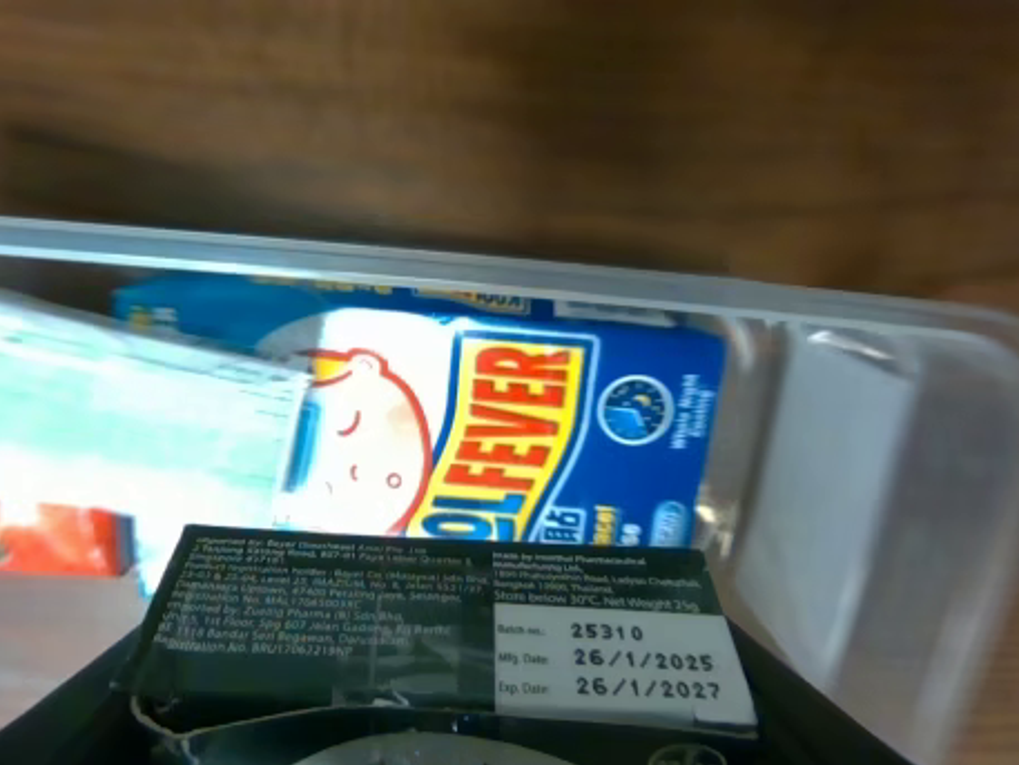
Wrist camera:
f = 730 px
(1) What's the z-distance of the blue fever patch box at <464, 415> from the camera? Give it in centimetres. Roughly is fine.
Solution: about 21 centimeters
